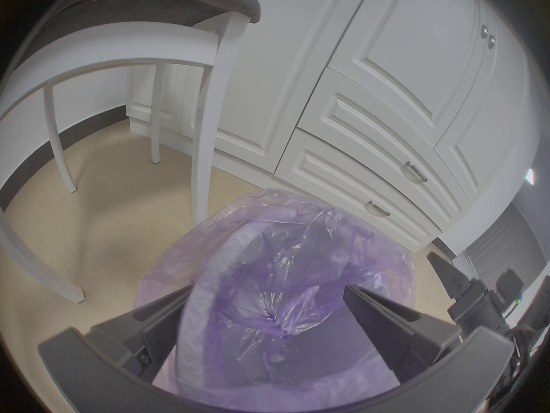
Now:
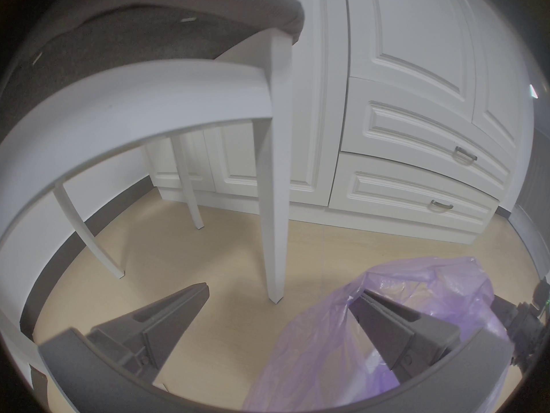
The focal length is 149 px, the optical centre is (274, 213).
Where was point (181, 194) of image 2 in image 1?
[148, 129]
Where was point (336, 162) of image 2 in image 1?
[291, 135]
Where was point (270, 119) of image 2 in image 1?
[212, 67]
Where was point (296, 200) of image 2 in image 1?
[247, 159]
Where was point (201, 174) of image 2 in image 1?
[171, 113]
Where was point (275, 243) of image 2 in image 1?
[199, 165]
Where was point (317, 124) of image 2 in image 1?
[284, 97]
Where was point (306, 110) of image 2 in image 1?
[278, 82]
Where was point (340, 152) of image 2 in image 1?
[296, 128]
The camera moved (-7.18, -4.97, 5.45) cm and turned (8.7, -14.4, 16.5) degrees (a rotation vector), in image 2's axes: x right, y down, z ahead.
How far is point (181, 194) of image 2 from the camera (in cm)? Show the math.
Same point in image 1: (148, 129)
Lens distortion: too large to triangulate
Depth: about 61.9 cm
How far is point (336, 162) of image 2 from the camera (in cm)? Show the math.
Same point in image 1: (291, 135)
Lens distortion: too large to triangulate
Depth: about 37.2 cm
